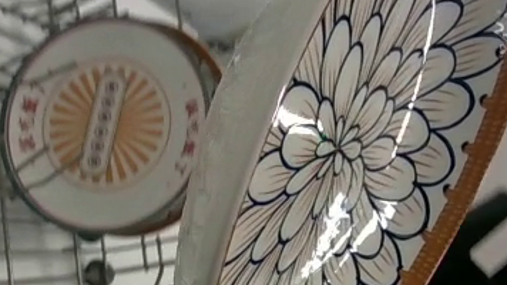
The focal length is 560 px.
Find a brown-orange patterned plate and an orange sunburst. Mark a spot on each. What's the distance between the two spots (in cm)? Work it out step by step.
Brown-orange patterned plate: at (103, 117), depth ~ 51.7 cm
Orange sunburst: at (141, 133), depth ~ 50.9 cm
Offset in the image plane ~ 4.0 cm
Depth offset = 51.7 - 50.9 = 0.8 cm
Distance = sqrt(offset in the image plane**2 + depth offset**2) = sqrt(4.0**2 + 0.8**2) = 4.1 cm
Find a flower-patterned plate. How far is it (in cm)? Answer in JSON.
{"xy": [369, 89], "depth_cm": 21.1}
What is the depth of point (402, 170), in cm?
23.5
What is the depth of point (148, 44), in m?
0.507
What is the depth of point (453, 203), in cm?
24.5
